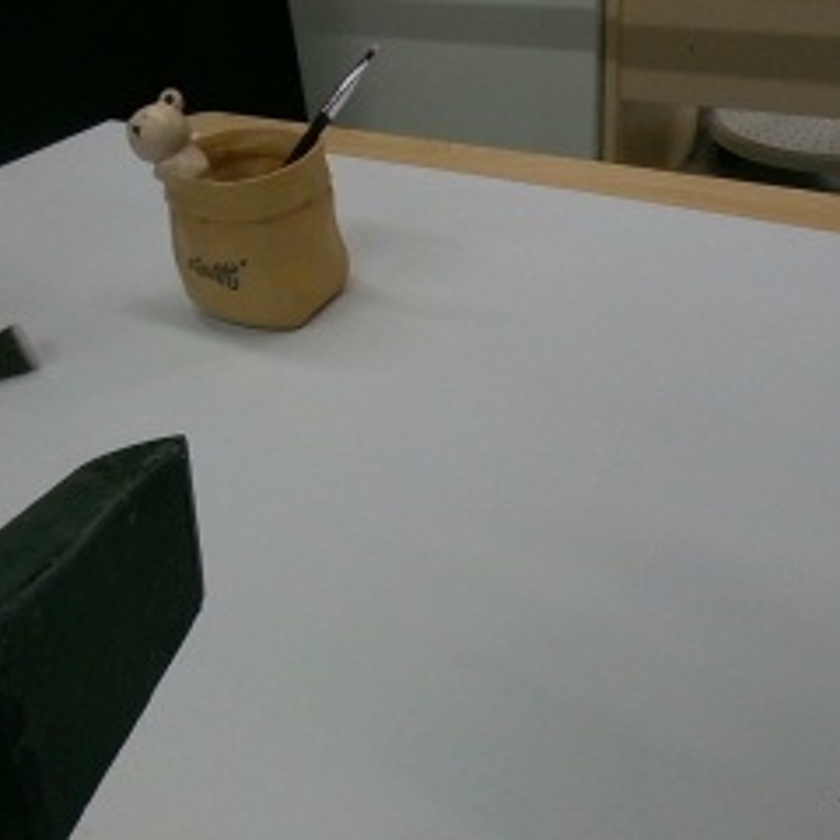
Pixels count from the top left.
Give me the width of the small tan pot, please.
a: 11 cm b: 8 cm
b: 8 cm
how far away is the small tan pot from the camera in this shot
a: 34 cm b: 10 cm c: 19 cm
a: 34 cm
